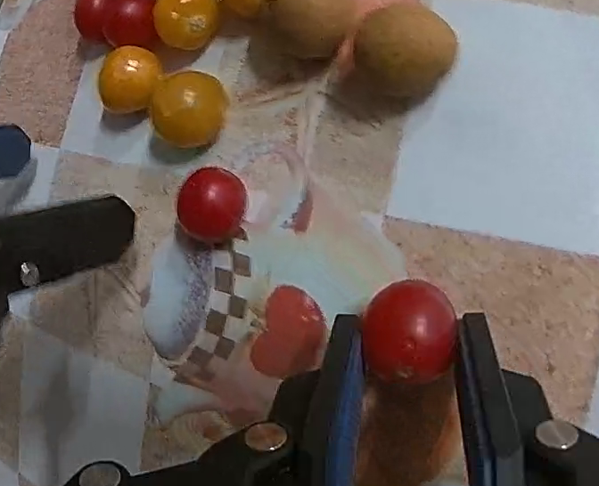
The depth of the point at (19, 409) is 19.3cm.
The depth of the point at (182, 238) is 16.6cm.
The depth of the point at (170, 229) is 16.8cm.
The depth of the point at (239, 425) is 15.5cm.
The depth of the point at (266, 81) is 15.9cm.
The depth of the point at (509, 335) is 12.8cm.
